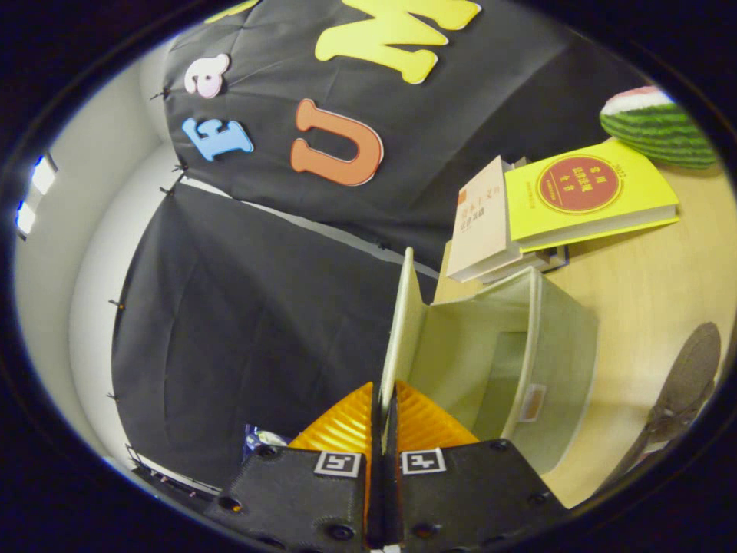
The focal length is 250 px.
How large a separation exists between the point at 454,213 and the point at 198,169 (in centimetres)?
128.5

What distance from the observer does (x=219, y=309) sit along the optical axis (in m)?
0.950

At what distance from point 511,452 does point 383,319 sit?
0.984 m

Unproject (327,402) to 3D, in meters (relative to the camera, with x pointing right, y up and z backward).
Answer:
(-0.188, -0.630, -0.971)

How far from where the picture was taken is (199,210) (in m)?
1.046

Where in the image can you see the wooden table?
[656, 292]

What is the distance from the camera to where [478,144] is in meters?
0.485

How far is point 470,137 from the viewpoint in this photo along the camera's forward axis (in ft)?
1.572

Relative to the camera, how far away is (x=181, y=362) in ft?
2.614

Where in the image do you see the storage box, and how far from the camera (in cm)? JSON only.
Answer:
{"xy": [556, 361], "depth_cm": 16.6}

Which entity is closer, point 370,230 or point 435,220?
point 435,220

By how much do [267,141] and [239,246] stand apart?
54.6 cm

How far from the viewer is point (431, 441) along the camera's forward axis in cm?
7.4

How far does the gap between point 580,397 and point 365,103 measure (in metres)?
0.774

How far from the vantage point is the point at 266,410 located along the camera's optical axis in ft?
2.804

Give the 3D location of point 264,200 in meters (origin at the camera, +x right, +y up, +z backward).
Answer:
(-0.501, 0.419, -1.090)

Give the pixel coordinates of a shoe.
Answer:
(679, 392)

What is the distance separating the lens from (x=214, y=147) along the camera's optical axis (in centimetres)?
80.9

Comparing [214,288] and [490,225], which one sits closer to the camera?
[490,225]

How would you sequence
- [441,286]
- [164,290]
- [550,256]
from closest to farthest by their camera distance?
1. [550,256]
2. [441,286]
3. [164,290]
